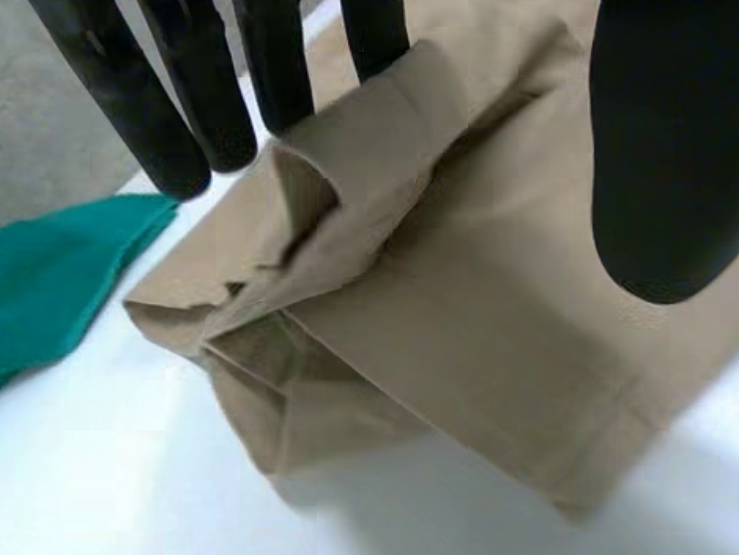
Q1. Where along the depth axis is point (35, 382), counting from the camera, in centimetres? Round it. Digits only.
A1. 38

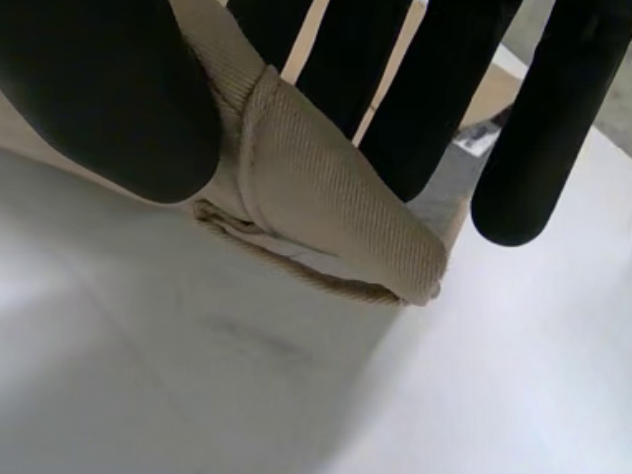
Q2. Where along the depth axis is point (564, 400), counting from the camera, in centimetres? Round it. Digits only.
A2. 27

